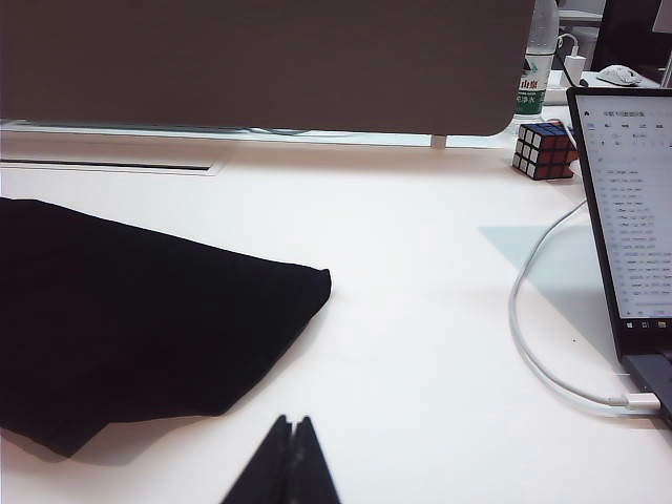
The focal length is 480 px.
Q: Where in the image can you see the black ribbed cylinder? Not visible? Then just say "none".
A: none
Q: How far away does the surface at 35,227 sit from the point where this was shot in millimeters? A rough figure will do.
A: 454
Q: Checking: how far is the surface at 406,167 from my camera right now in millimeters? A rough figure will do.
A: 664
Q: Where in the image can you see the laptop? Not visible? Then just say "none".
A: 628,210
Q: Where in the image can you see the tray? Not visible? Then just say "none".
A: none
